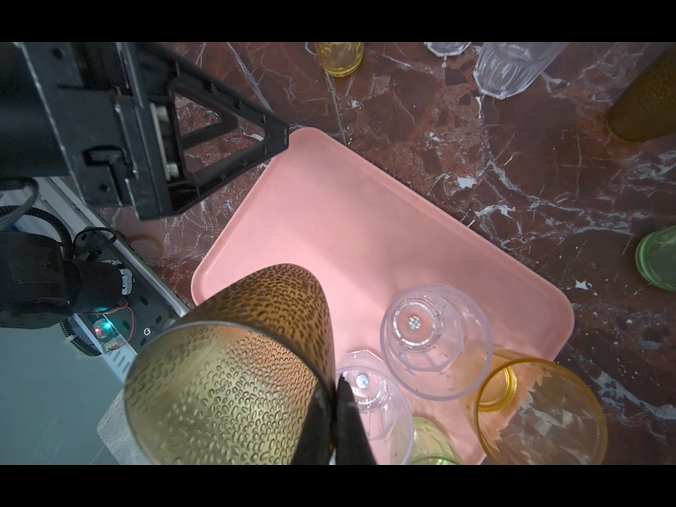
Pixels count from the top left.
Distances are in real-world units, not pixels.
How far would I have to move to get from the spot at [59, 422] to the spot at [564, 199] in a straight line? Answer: ~715 millimetres.
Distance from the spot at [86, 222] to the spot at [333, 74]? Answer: ~434 millimetres.
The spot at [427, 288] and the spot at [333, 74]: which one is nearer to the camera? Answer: The spot at [427, 288].
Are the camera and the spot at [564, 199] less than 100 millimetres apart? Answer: No.
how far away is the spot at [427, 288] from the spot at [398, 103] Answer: ~226 millimetres.
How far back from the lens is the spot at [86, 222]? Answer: ~378 millimetres.
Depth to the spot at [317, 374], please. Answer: ~79 millimetres.
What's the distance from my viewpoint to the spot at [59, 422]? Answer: ~342 millimetres.
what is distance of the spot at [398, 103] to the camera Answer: ~313 millimetres.
